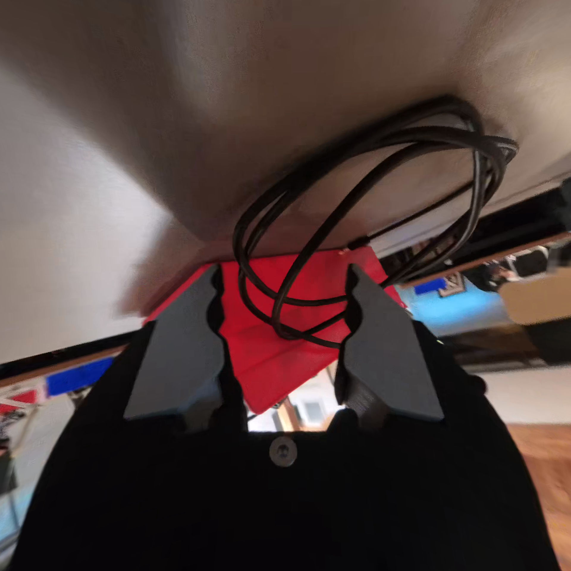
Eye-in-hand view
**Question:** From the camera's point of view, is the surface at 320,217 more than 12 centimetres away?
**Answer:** yep

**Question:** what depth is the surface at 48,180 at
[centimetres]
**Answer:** 6.1 centimetres

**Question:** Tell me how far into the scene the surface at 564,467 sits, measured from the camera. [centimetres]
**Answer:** 267.0 centimetres

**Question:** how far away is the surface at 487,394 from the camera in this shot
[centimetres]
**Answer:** 320.8 centimetres

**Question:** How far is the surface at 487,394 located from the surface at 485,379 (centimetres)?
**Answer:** 22.1 centimetres

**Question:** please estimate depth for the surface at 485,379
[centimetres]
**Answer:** 317.0 centimetres

